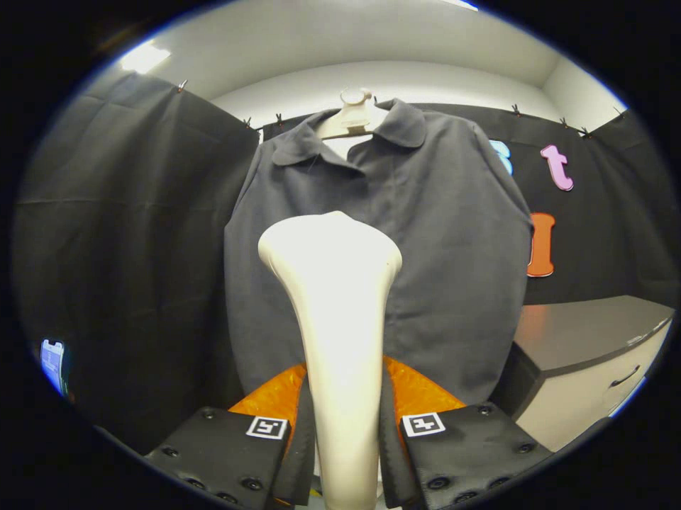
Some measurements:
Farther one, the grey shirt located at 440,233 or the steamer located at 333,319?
The grey shirt.

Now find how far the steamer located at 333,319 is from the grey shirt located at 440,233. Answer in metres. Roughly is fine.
0.21 m.

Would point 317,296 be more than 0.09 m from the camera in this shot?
Yes.

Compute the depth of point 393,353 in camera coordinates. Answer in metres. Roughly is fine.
0.26 m.

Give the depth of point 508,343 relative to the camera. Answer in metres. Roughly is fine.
0.20 m.

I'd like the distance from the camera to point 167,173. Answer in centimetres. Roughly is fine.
61 cm.

